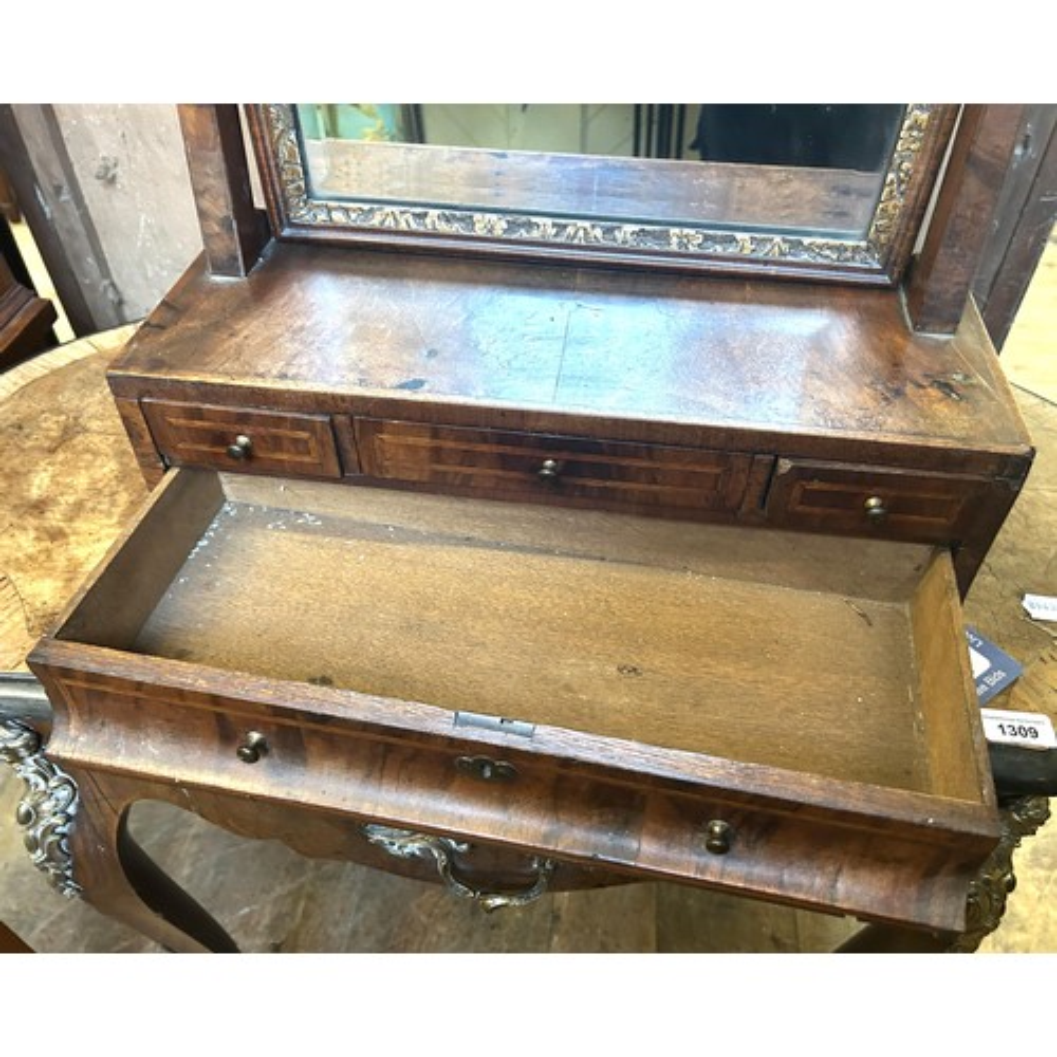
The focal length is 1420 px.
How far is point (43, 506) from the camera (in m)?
0.74
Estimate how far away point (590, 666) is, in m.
0.68
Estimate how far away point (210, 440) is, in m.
0.70
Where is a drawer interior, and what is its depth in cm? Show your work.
Pixel: (559, 622)
Edges: (108, 559), (971, 685)
Apparent span = sqrt((971 - 108)^2 + (685 - 559)^2) = 872 px
Real span: about 42.8 cm
Depth = focal length * real span / apparent span = 1420 * 42.8 / 872 = 69.7 cm
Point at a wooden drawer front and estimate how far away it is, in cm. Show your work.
Pixel: (506, 804)
Edges: (58, 719), (962, 888)
Apparent span = sqrt((962 - 58)^2 + (888 - 719)^2) = 920 px
Real span: about 39.3 cm
Depth = focal length * real span / apparent span = 1420 * 39.3 / 920 = 60.7 cm
